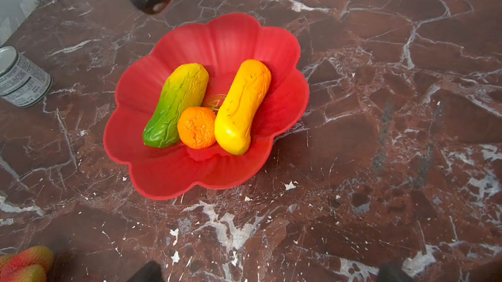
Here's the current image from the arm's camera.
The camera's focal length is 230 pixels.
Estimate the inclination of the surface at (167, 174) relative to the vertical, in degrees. ~45°
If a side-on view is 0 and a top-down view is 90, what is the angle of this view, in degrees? ~59°
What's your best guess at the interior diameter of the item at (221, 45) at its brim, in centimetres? ~23.3cm
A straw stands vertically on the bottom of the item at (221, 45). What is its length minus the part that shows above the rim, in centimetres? ~4.9cm
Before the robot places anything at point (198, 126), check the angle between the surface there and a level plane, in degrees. ~37°
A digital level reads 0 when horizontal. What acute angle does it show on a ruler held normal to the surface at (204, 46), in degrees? ~39°
